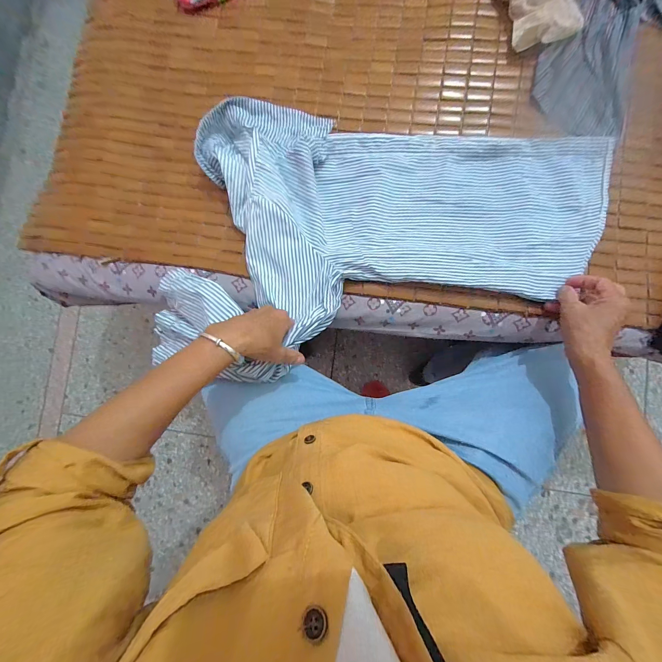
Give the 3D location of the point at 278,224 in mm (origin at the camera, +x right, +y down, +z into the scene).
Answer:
(-82, -166, 478)

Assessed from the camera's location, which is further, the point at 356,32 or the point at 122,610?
the point at 356,32

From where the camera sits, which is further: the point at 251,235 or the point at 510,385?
the point at 251,235

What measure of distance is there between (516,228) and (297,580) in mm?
522

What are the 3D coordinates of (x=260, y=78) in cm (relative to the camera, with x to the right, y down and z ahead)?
(-12.8, -45.8, 55.4)

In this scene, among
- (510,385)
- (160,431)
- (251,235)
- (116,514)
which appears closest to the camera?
(116,514)

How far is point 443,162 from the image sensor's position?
0.486 metres

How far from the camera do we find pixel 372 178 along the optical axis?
0.491 m

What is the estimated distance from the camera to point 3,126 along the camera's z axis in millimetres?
1167

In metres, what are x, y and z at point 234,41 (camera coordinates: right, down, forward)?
(-0.179, -0.535, 0.564)

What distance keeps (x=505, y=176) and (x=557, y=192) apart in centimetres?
8.1

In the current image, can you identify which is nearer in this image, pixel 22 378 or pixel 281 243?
pixel 281 243

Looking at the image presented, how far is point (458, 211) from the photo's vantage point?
47.8 centimetres

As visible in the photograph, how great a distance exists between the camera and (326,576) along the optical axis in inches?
6.23

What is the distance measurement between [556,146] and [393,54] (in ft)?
1.035

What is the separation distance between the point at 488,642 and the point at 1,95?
1954 millimetres

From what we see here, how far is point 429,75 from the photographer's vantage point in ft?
1.716

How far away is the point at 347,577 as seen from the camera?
157 millimetres

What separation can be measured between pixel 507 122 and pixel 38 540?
75.4cm

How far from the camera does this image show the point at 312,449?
320 millimetres

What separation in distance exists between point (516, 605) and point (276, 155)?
0.570 meters

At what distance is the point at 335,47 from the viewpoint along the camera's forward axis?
1.797 ft

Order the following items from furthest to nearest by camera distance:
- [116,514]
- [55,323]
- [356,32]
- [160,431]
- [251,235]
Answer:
[55,323]
[356,32]
[251,235]
[160,431]
[116,514]
